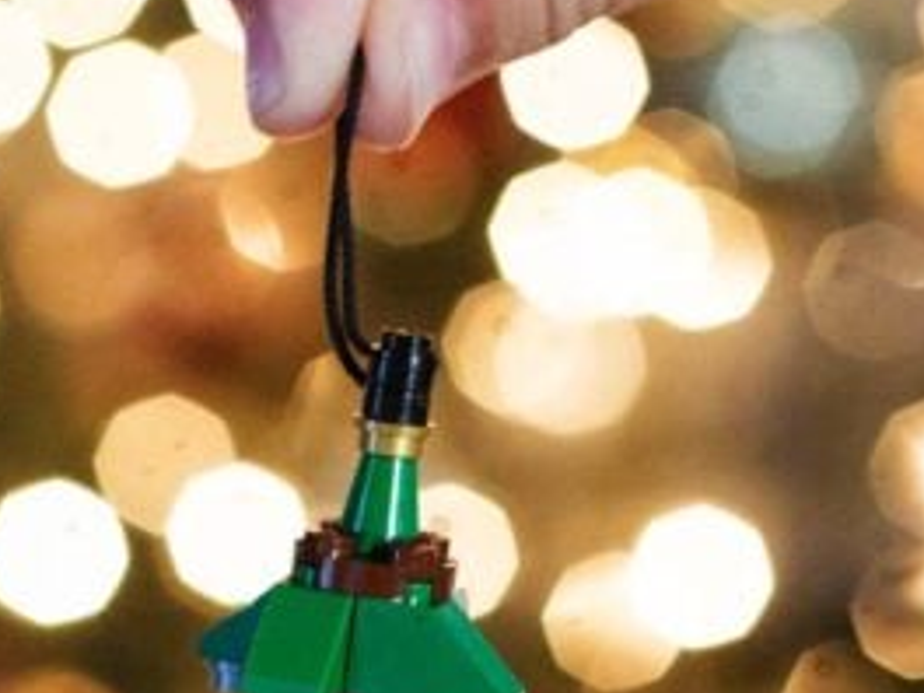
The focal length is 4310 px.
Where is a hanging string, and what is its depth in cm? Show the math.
Location: (344, 243)
Edges: (351, 379), (355, 54)
Apparent span = √((355 - 351)² + (379 - 54)²) = 325 px
True span ≈ 3.6 cm
Depth = focal length · true span / apparent span = 4310 · 3.6 / 325 = 47.7 cm
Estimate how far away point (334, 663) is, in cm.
44.7
